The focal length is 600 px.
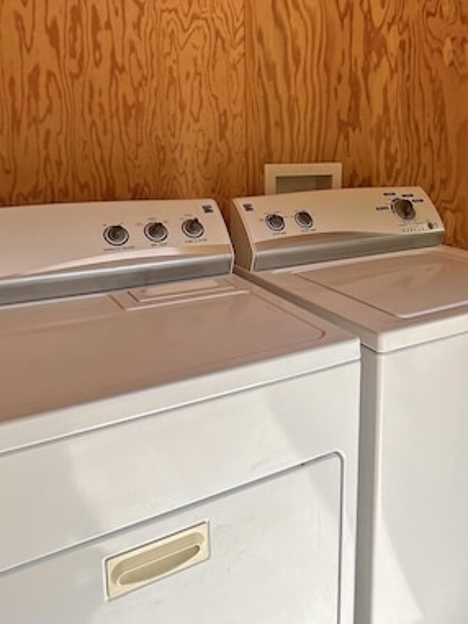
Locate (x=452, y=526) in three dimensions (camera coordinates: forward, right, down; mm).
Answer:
(1290, 471, 444)

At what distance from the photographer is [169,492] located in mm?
929

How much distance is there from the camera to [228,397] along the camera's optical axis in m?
0.94

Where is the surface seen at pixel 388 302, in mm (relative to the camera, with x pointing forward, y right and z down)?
(1232, 331, -26)

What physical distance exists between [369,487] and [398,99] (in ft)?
4.59

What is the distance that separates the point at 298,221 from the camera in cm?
161

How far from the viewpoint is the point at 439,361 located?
1.14 metres

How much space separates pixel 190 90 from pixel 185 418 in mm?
1093

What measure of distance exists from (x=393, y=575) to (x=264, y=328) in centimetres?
57

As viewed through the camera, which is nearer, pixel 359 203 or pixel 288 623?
pixel 288 623

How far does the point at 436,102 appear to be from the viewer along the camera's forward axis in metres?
2.07

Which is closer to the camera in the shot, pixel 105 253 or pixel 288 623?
pixel 288 623

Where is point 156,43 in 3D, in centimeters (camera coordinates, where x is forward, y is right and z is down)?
(159, -21, -75)

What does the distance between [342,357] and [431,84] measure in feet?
4.78

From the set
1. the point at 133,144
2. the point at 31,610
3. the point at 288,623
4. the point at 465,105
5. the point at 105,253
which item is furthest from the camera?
the point at 465,105

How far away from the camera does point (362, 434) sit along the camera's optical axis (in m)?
1.15

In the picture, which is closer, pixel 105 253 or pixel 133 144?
pixel 105 253

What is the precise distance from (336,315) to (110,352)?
0.43 meters

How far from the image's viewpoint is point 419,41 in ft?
6.42

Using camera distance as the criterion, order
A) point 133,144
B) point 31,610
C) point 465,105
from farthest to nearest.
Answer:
point 465,105
point 133,144
point 31,610

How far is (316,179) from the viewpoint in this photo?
1913 millimetres

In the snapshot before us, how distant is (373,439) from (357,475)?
0.26 feet

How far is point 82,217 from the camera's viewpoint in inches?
55.0
